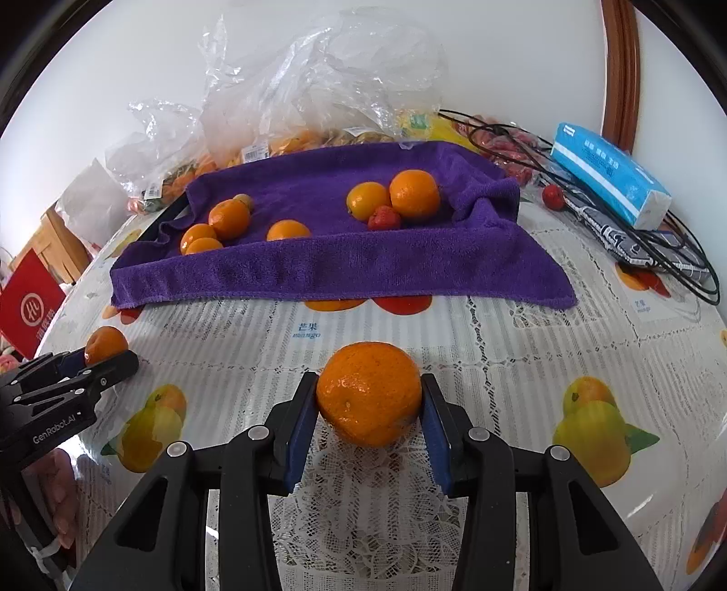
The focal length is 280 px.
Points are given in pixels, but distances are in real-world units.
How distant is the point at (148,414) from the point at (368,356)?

The actual distance between the point at (368,356) and the point at (148,414) is close to 5.8 in.

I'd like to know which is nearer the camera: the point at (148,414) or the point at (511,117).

From the camera's viewpoint, the closer of the point at (148,414) and the point at (511,117) is the point at (148,414).

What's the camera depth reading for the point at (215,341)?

The camera sees the point at (215,341) at a depth of 6.3 in.

